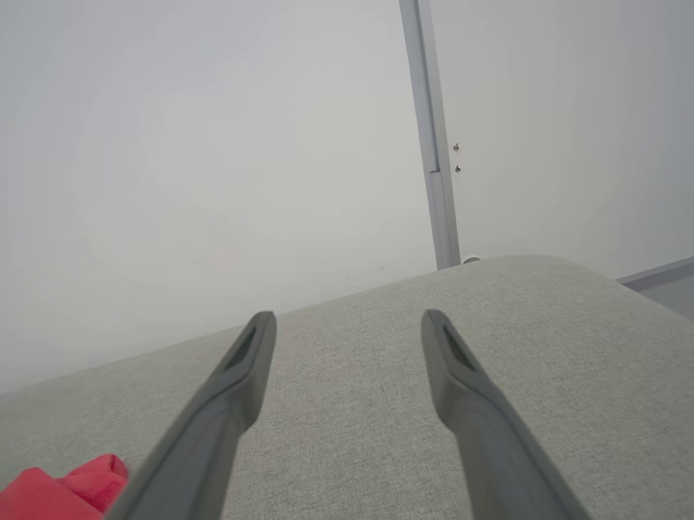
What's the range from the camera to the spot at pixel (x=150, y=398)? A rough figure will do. 14 inches
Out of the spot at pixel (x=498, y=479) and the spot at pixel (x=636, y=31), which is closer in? the spot at pixel (x=498, y=479)
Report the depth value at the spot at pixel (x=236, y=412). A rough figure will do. 3 inches
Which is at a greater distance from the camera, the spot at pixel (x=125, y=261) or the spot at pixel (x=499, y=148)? the spot at pixel (x=499, y=148)
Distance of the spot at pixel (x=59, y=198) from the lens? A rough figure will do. 20 inches
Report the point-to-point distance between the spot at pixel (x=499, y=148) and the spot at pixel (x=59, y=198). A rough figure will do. 29 inches
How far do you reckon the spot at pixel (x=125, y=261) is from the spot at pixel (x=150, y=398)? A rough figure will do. 11 inches
